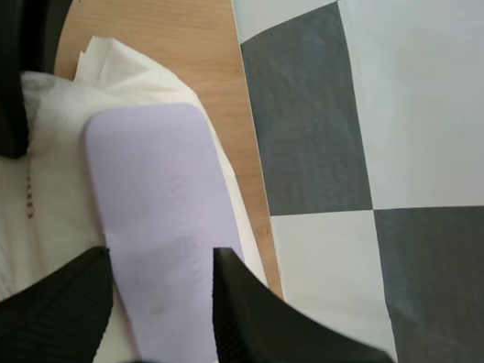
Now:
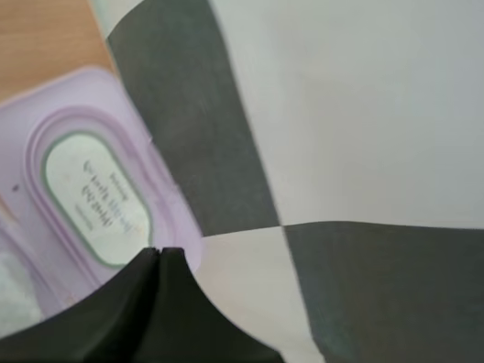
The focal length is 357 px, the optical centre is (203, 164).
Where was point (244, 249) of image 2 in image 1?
[332, 228]
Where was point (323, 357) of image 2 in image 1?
[390, 320]
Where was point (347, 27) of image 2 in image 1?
[467, 63]
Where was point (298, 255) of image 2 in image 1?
[384, 233]
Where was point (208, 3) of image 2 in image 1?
[344, 31]
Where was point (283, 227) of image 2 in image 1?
[374, 211]
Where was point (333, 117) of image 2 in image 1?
[441, 126]
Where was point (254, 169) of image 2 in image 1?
[357, 162]
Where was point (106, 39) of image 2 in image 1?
[240, 45]
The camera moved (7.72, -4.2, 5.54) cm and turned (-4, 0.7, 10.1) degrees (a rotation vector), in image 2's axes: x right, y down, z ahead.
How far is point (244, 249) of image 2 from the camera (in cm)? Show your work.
Same point in image 1: (332, 228)
Lens distortion: small
Without the rotation = (332, 228) rotated by (4, -0.7, -10.1) degrees = (333, 180)
Shift in x = 333 - 244 = 89 px
Pixels from centre = 333 - 203 = 130 px
Depth = (focal length · move right - pixels from centre · move ahead) / shift = (357 · 7.72 - 130 · 5.54) / 89 = (2756.04 - 720.2) / 89 = 2035.84 / 89 = 22.9 cm
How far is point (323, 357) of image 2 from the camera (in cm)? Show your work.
Same point in image 1: (390, 320)
Lens distortion: small
Without the rotation = (390, 320) rotated by (4, -0.7, -10.1) degrees = (402, 257)
Shift in y = 257 - 357 = -100 px
Pixels from centre = 257 - 164 = 93 px
Depth = (focal length · move down - pixels from centre · move ahead) / shift = (357 · (-4.2) - 93 · 5.54) / (-100) = (-1499.4 - 515.22) / (-100) = -2014.62 / (-100) = 20.1 cm
